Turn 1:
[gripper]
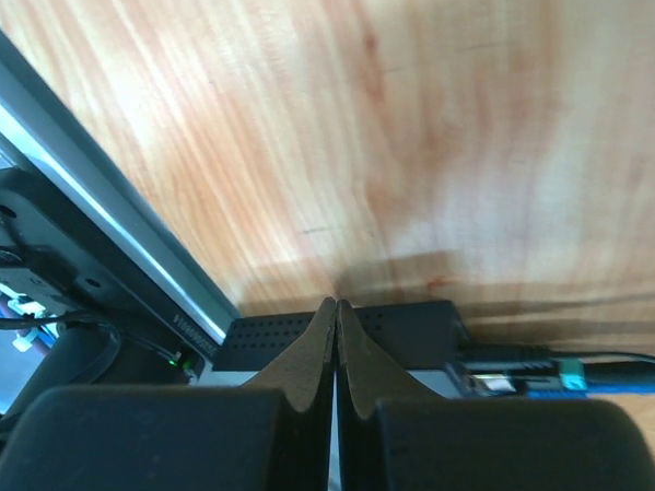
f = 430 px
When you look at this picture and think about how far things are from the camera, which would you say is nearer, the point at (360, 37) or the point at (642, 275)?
point at (360, 37)
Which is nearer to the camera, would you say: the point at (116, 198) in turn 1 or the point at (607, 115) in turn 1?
point at (607, 115) in turn 1
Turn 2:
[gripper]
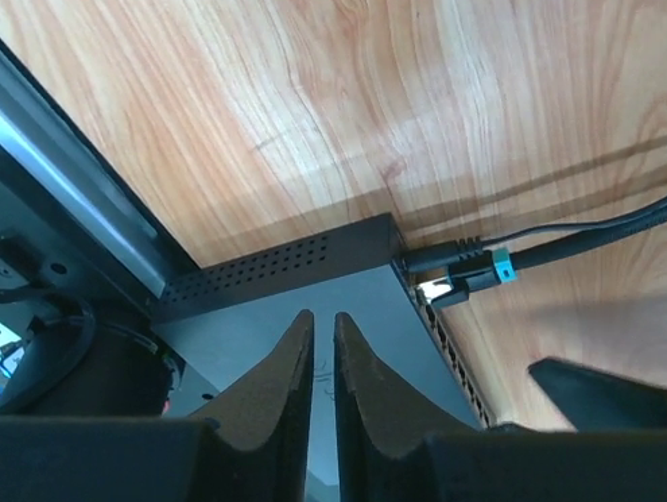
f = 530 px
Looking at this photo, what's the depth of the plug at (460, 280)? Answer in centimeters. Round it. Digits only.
19
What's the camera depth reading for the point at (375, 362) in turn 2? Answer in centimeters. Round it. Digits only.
11
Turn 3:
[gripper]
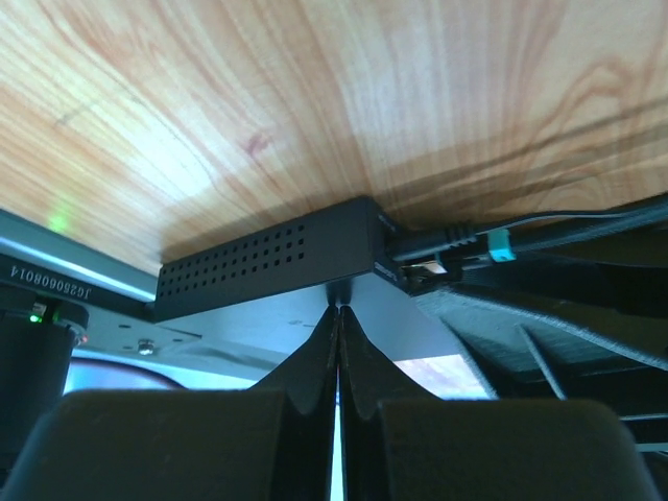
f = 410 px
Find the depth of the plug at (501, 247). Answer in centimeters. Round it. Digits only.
13
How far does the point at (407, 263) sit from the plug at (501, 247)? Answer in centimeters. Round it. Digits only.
3
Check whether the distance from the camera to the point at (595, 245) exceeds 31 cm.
no
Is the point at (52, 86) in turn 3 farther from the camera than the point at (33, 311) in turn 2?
no
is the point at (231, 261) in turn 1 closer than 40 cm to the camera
yes
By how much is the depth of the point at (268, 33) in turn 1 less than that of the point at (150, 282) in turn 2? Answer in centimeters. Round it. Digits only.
14
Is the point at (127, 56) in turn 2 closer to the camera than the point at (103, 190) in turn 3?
no
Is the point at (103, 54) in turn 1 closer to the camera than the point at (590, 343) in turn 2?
yes
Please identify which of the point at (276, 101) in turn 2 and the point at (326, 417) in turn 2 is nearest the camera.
point at (276, 101) in turn 2
